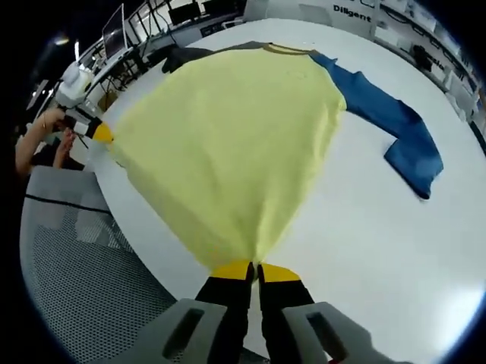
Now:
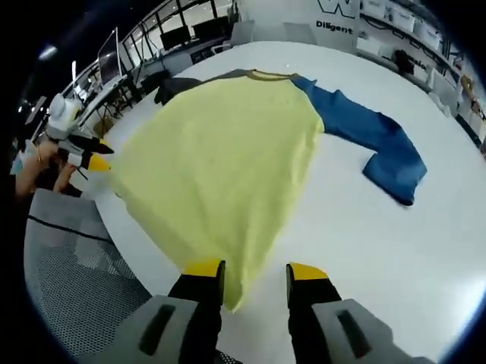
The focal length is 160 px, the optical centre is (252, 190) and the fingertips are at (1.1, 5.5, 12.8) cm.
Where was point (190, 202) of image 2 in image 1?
[199, 172]
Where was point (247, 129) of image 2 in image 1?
[265, 99]
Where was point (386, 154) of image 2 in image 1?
[407, 143]
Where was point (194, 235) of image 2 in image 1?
[202, 208]
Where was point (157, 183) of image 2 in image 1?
[163, 152]
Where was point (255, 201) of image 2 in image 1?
[272, 175]
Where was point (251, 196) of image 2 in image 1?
[267, 170]
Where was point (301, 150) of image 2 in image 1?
[324, 124]
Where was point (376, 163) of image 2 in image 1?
[397, 150]
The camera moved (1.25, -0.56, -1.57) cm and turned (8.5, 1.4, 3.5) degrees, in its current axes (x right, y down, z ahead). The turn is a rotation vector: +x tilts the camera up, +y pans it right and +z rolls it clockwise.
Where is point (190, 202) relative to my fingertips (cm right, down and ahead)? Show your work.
In image 1: (199, 172)
Lens distortion: small
Without the rotation = (199, 172) rotated by (-8.5, -1.4, -3.5) degrees = (195, 199)
Parallax in x = 195 - 190 = 5 px, too small to triangulate
Depth by eye ≈ 17.4 cm
Right of the camera ≈ -7.1 cm
Down from the camera ≈ 1.4 cm
Offset = (right, down, depth) - fingertips = (-7.1, 1.4, 17.4) - (1.1, 5.5, 12.8) = (-8.2, -4.1, 4.6) cm
Would closing now pinch that exact spot? no
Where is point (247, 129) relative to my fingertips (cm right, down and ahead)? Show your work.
In image 1: (265, 99)
Lens distortion: too large to triangulate
Depth by eye ≈ 22.1 cm
Right of the camera ≈ -0.6 cm
Down from the camera ≈ -8.9 cm
Offset = (right, down, depth) - fingertips = (-0.6, -8.9, 22.1) - (1.1, 5.5, 12.8) = (-1.7, -14.4, 9.3) cm
Would closing now pinch that exact spot? no
